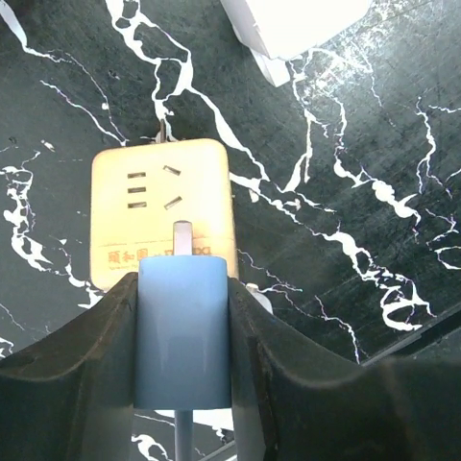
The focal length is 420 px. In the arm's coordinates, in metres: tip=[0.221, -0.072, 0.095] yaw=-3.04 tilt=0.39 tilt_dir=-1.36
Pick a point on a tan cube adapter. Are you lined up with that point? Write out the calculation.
Tan cube adapter: pixel (160, 182)
Spot straight below the gripper: (181, 283)
Gap right in the image ≈ -0.009 m
Gap up in the image ≈ 0.027 m
Image right, in the arm's axes = (cos(yaw), sin(yaw)) = (cos(-3.04), sin(-3.04)) = (-0.995, -0.101)
Image up, in the arm's axes = (-sin(yaw), cos(yaw)) = (0.101, -0.995)
Move = gap right · image right + gap up · image up = -0.009 · (-0.995, -0.101) + 0.027 · (0.101, -0.995) = (0.012, -0.026) m
New position = tip + move = (0.221, -0.072) + (0.012, -0.026) = (0.233, -0.098) m
Length of the move = √(0.012² + (-0.026)²) = 0.029 m
Lined up (within 0.02 m)? 0.029 ≥ 0.02, so no
